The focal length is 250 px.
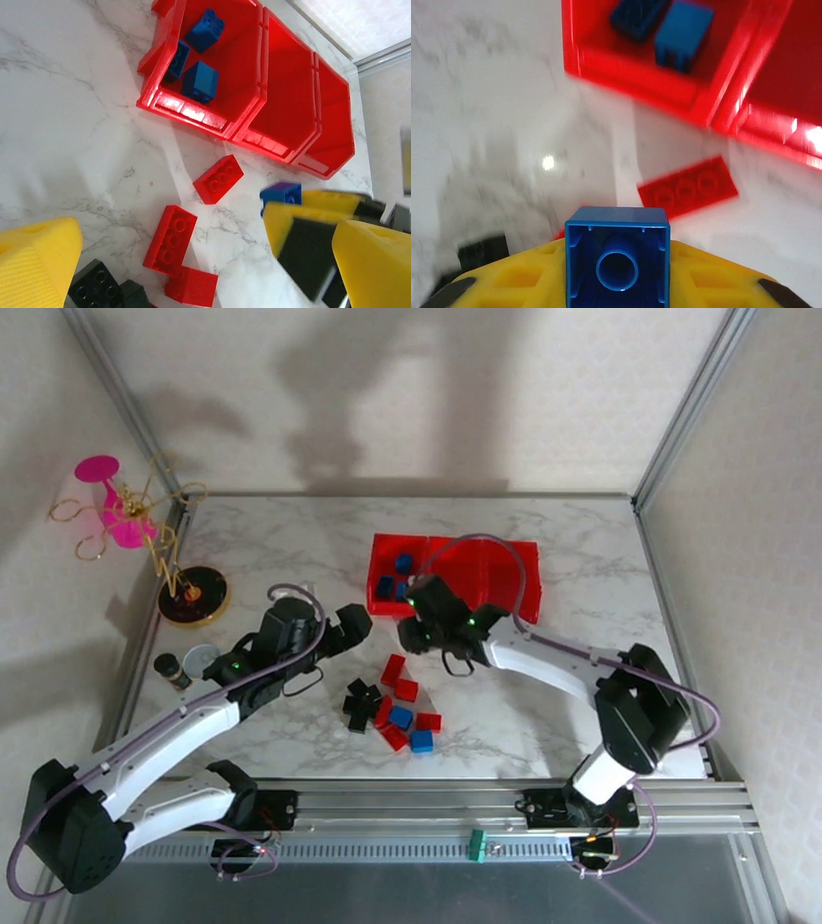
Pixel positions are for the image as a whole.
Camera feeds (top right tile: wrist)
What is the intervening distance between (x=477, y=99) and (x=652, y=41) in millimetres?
179

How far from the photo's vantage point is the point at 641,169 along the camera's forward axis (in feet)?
0.68

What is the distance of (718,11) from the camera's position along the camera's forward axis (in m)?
0.21

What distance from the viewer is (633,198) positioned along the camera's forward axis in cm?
20.4

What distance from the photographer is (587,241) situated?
0.08 metres

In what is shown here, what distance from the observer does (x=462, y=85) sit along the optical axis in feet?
0.84

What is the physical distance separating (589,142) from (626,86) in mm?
60

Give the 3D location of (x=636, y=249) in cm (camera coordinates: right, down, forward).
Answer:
(0.6, 2.9, 7.8)

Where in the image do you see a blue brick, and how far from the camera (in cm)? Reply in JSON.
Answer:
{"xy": [616, 260], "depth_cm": 8.1}

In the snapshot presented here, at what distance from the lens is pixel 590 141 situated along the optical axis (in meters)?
0.22

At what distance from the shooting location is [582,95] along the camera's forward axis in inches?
9.00

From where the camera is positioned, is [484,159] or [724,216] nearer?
[724,216]

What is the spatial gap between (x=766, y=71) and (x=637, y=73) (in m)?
0.11

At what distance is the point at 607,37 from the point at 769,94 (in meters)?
0.14

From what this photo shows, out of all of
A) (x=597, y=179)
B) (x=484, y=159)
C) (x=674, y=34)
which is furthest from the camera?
(x=484, y=159)

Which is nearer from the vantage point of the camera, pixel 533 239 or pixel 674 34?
pixel 674 34

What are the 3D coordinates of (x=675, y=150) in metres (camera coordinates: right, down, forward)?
(0.047, -0.004, 0.204)

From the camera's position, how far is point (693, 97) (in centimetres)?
16.8
